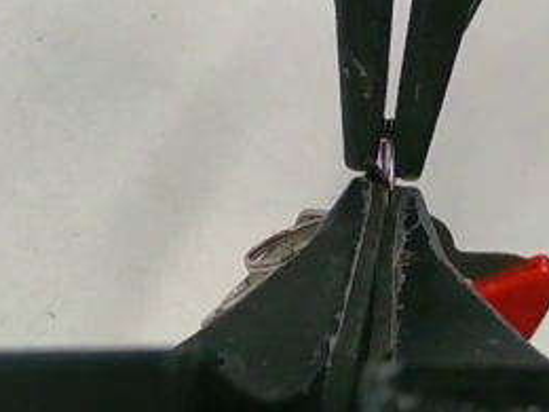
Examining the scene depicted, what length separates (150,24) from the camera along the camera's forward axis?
18.42 inches

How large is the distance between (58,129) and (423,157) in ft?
0.950

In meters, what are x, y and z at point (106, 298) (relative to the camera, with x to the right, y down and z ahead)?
(-0.067, 0.037, 0.362)

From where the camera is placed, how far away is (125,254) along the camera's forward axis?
1.234 feet

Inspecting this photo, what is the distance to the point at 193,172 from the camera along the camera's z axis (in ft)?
1.350

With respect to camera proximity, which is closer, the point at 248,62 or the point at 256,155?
the point at 256,155

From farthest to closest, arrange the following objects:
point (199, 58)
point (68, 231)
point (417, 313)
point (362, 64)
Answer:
1. point (199, 58)
2. point (68, 231)
3. point (362, 64)
4. point (417, 313)

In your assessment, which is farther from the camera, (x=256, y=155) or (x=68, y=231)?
(x=256, y=155)

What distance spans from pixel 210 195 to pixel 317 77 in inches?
4.30

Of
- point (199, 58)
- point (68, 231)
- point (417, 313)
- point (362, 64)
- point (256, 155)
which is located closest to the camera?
point (417, 313)

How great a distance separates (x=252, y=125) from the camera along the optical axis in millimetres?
438

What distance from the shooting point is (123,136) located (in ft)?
1.366

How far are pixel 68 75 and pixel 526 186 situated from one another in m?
0.250

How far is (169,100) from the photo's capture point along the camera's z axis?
17.18 inches

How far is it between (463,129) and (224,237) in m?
0.162

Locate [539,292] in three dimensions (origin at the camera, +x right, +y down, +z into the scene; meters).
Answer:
(0.062, 0.021, 0.191)

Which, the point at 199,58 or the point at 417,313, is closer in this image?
the point at 417,313

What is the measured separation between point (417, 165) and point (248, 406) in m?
0.114

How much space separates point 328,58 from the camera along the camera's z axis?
0.483 meters

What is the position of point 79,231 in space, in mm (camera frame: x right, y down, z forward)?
(-82, 10, 379)

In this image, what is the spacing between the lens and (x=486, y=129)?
1.555 ft

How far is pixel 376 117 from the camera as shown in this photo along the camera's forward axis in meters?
0.148
